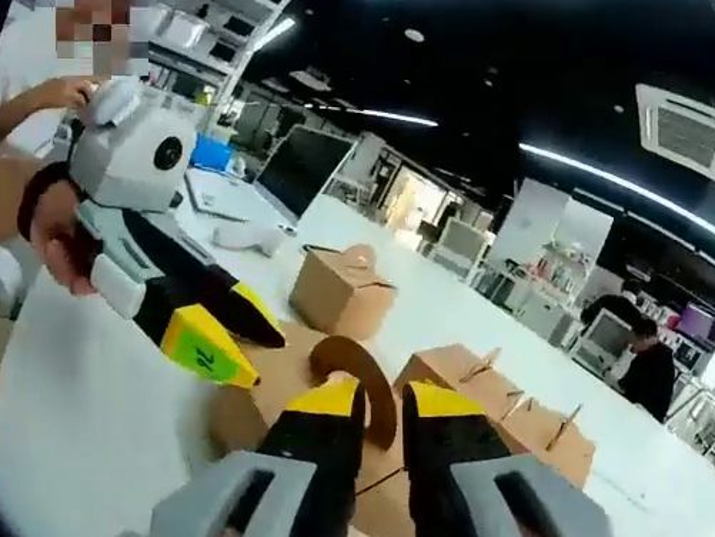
Could you figure out which of the box at <341, 290> and pixel <256, 130> is farther away? Tell me briefly.
Given the box at <341, 290> and pixel <256, 130>, the farther one from the lens is pixel <256, 130>.
For this image, determine the depth of pixel <133, 303>. Tell me briefly.
The depth of pixel <133, 303> is 11 cm.
So how far away from us is pixel <614, 153> in this picture? Tell me briefly.
Relative to the camera, pixel <614, 153> sits at a depth of 224 cm.
